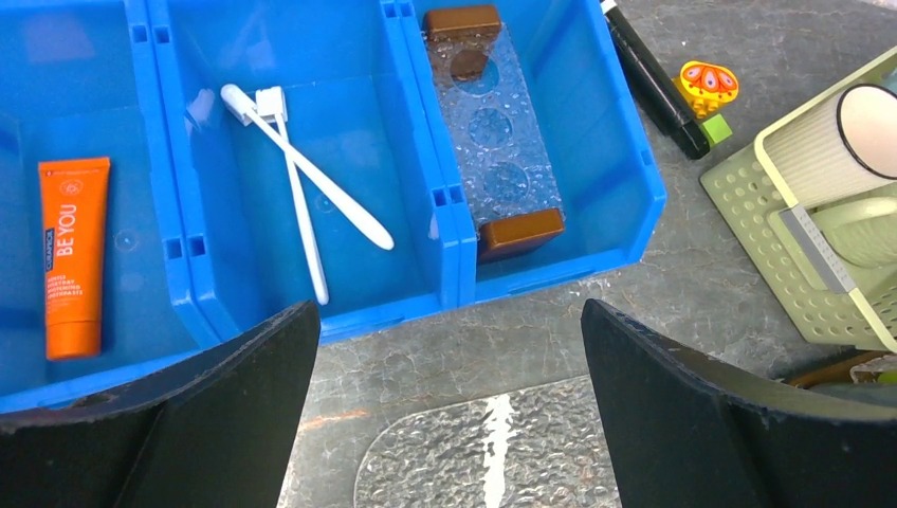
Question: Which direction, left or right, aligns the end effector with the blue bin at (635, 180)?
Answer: Going by the photo, right.

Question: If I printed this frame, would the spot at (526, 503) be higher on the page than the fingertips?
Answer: No.

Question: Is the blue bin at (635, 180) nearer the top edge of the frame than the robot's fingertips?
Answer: Yes.

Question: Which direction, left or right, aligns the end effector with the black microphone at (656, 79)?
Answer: Going by the photo, right.

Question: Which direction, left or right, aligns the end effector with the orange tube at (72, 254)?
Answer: Going by the photo, left.

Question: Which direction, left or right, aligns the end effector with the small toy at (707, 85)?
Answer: Going by the photo, right.

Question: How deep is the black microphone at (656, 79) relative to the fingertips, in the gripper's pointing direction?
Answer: 0.321 m ahead.

